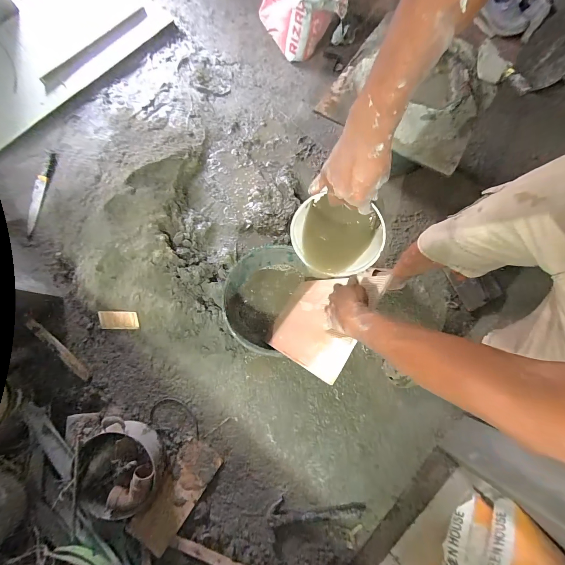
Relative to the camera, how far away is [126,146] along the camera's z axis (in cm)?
127.3

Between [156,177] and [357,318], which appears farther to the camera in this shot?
[156,177]

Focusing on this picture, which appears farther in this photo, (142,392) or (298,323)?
(142,392)

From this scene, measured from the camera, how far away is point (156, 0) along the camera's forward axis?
1.47 m

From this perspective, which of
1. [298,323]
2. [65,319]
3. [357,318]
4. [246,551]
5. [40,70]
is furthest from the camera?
[40,70]

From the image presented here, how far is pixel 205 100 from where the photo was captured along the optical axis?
1.34m

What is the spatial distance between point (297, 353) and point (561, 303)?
499 mm

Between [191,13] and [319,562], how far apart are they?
2582mm

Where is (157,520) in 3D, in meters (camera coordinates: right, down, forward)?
(-0.463, 0.882, 1.010)

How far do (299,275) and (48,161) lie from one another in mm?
1295

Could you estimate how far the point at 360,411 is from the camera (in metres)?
1.04

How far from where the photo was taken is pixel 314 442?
1.01m

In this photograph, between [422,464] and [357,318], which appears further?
[422,464]

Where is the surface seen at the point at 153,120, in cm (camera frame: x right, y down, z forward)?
(-62.0, -78.0, 131.1)

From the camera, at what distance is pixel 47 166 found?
125.2 cm

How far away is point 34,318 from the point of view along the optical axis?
1.05 metres

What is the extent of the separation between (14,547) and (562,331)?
1539 mm

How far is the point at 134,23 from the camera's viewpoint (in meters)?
1.35

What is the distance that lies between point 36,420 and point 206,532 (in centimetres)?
73.9

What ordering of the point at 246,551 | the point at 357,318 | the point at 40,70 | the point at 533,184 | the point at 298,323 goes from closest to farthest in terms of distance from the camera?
the point at 357,318 → the point at 533,184 → the point at 298,323 → the point at 246,551 → the point at 40,70

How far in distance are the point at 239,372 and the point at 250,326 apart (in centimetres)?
25.8

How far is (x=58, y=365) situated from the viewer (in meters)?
1.06

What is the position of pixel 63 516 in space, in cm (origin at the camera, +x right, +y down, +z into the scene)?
(-75.5, 80.7, 94.0)
